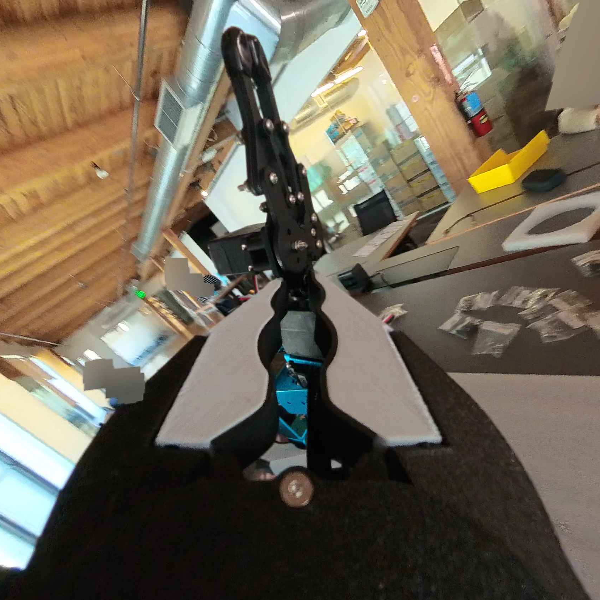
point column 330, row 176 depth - 4.97 m
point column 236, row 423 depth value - 0.07 m
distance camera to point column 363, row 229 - 2.95 m
